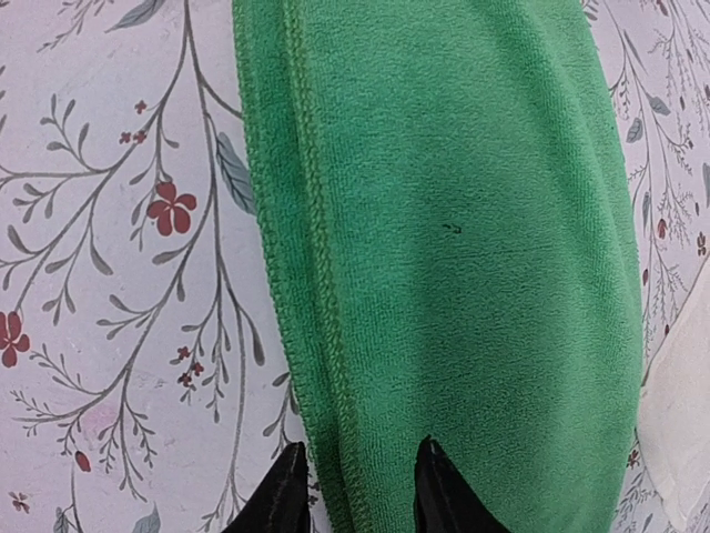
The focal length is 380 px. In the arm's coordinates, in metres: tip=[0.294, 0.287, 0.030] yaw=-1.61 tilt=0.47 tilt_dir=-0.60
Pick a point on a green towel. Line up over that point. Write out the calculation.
Green towel: pixel (437, 161)
Where the gripper would land: (347, 431)
Error right in the picture ≈ 0.031 m
Error up in the picture ≈ 0.082 m
Picture right, in the arm's axes = (cos(yaw), sin(yaw)) = (cos(-1.61), sin(-1.61)) = (-0.039, -0.999)
Picture up, in the arm's axes = (-sin(yaw), cos(yaw)) = (0.999, -0.039)
Move = error right * picture right + error up * picture up = 0.031 * (-0.039, -0.999) + 0.082 * (0.999, -0.039) = (0.081, -0.034) m
Goal = tip + move = (0.294, 0.287) + (0.081, -0.034) = (0.375, 0.253) m
Length of the move = sqrt(0.081^2 + (-0.034)^2) = 0.088 m
Already lined up (within 0.02 m)? 0.088 >= 0.02, so no
